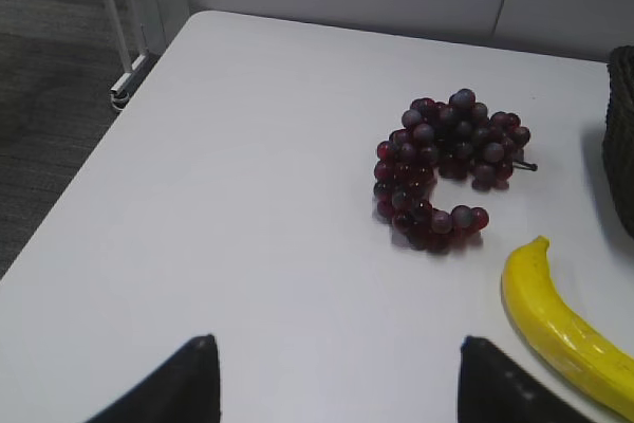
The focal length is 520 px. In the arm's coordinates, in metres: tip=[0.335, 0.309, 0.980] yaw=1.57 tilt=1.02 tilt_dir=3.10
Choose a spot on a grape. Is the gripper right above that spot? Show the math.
Grape: pixel (412, 118)
Going straight down, the gripper lands: below the image
Offset right in the image ≈ 0.086 m
Offset up in the image ≈ 0.335 m
Image right, in the arm's axes = (cos(yaw), sin(yaw)) = (cos(1.57), sin(1.57)) = (0.001, 1.000)
Image up, in the arm's axes = (-sin(yaw), cos(yaw)) = (-1.000, 0.001)
Move = offset right × image right + offset up × image up = 0.086 × (0.001, 1.000) + 0.335 × (-1.000, 0.001) = (-0.335, 0.086) m
Target = tip + move = (0.335, 0.309) + (-0.335, 0.086) = (0.000, 0.395) m
Length of the move = √((-0.335)² + 0.086²) = 0.346 m
Lined up (within 0.02 m)? 0.346 ≥ 0.02, so no
